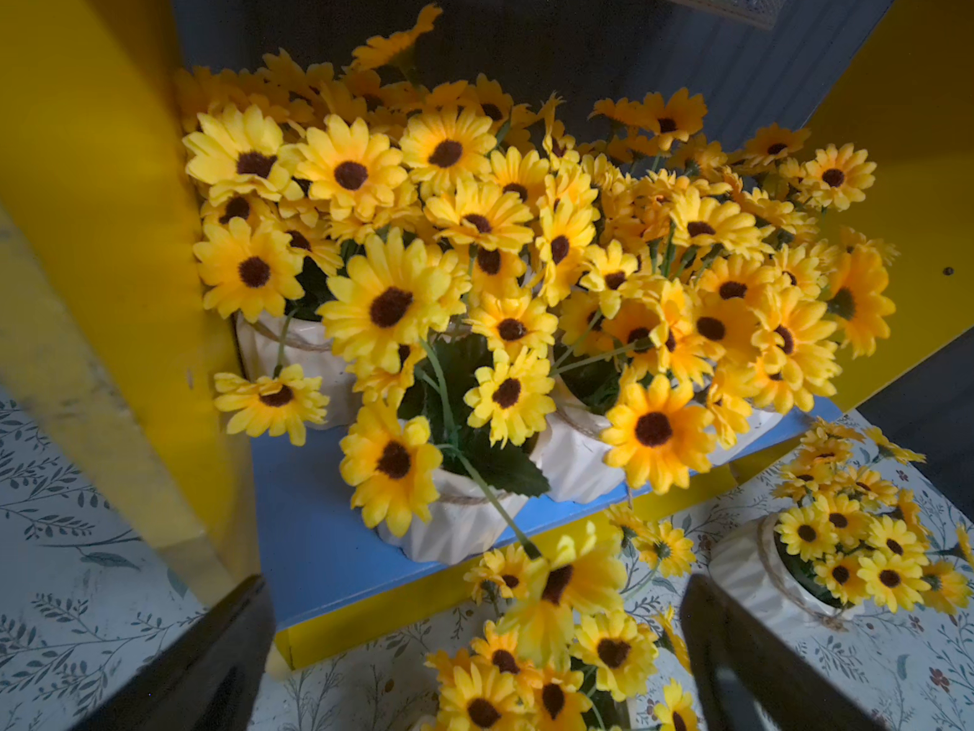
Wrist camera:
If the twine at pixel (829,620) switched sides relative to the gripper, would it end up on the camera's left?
Yes.
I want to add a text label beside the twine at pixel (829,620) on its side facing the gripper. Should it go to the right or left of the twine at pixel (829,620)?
Left.
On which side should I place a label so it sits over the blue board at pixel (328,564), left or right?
Left.
